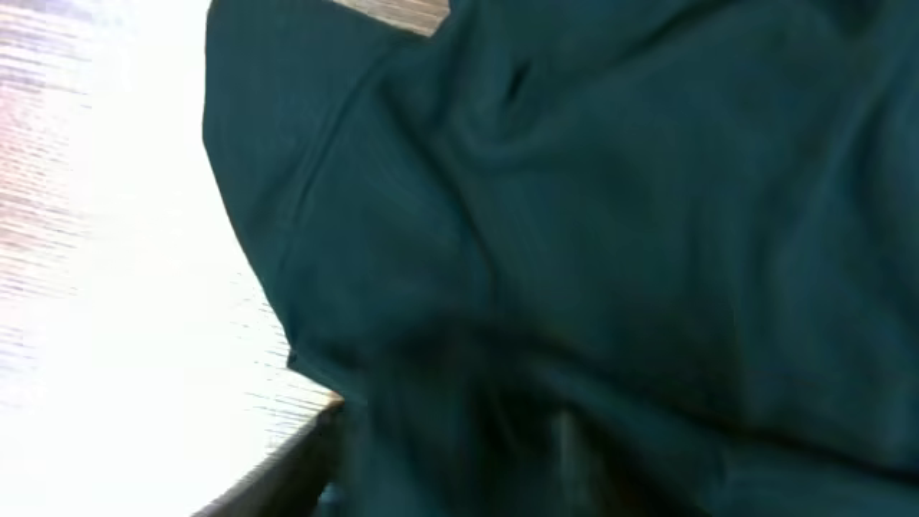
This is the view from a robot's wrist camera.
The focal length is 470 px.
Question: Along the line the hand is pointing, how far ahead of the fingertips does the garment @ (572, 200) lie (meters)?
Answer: 0.107

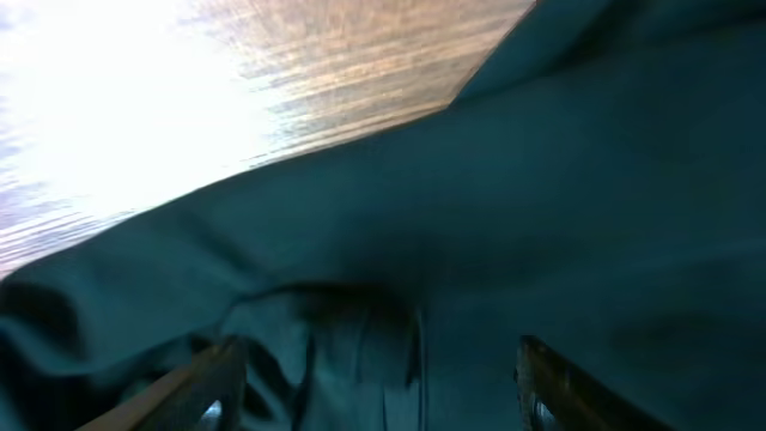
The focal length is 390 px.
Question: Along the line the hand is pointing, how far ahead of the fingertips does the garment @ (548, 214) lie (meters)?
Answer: 0.059

